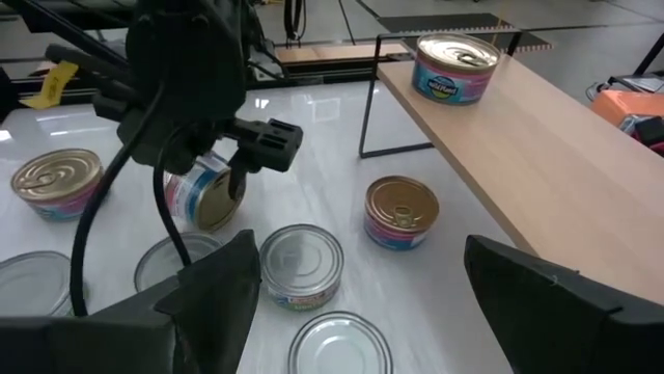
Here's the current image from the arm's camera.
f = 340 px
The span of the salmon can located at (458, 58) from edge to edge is 7.6 cm.
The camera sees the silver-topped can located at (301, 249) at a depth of 35.0 cm.
